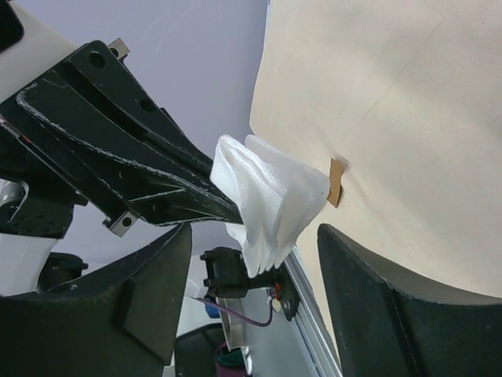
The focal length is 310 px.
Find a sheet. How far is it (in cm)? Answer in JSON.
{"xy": [387, 86], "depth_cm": 27.7}
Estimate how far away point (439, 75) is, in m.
0.22
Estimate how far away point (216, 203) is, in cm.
15.2
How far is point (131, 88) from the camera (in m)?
0.16
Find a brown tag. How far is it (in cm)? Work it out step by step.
Pixel: (337, 166)
Opposite edges: (333, 205), (337, 160)
Size in pixels = sqrt((337 - 333)^2 + (205 - 160)^2) = 45 px
Real size: about 5.6 cm
Depth = focal length * real size / size in pixels = 310 * 5.6 / 45 = 38.6 cm
